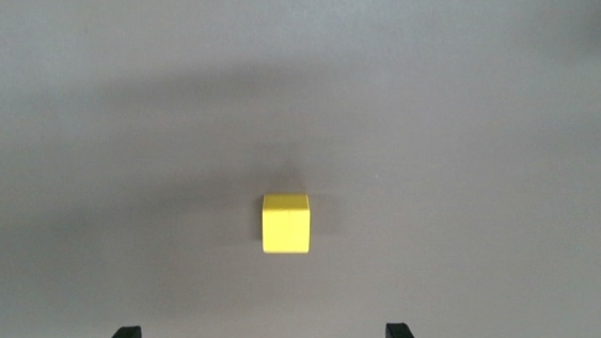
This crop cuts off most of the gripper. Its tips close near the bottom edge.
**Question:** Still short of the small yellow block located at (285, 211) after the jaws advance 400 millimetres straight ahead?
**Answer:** no

